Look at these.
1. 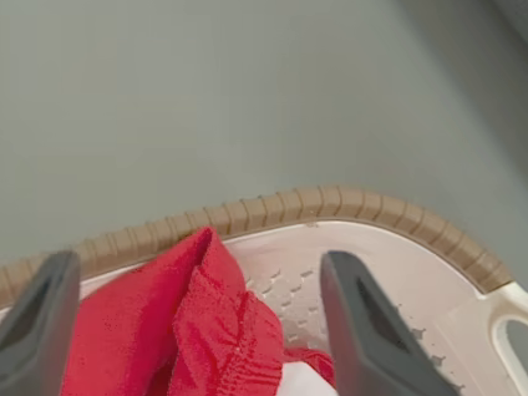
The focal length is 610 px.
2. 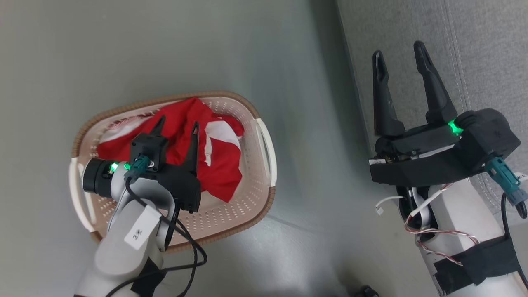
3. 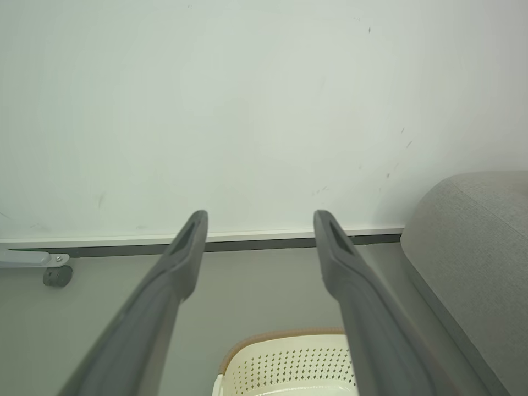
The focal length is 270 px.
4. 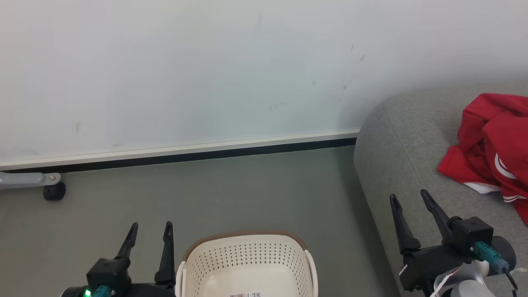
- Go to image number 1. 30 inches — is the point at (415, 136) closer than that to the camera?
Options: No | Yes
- Yes
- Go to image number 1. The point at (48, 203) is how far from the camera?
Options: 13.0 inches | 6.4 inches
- 13.0 inches
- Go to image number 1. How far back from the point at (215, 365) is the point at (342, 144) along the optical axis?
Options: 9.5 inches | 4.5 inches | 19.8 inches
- 9.5 inches
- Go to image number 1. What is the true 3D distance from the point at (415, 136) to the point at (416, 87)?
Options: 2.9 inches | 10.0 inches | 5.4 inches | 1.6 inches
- 1.6 inches
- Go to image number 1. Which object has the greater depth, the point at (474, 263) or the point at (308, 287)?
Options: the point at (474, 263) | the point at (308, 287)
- the point at (308, 287)
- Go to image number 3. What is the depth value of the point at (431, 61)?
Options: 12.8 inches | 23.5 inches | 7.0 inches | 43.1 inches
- 23.5 inches
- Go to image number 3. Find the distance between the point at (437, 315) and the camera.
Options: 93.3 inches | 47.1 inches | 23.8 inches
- 23.8 inches
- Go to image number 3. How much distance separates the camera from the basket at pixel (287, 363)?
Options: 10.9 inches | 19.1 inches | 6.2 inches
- 19.1 inches
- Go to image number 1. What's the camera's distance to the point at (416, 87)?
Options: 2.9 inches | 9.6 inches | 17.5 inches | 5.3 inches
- 17.5 inches
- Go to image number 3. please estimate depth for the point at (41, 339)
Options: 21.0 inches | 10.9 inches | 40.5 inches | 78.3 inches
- 21.0 inches
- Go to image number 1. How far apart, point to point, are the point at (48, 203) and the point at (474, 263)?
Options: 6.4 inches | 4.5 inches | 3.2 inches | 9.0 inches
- 9.0 inches
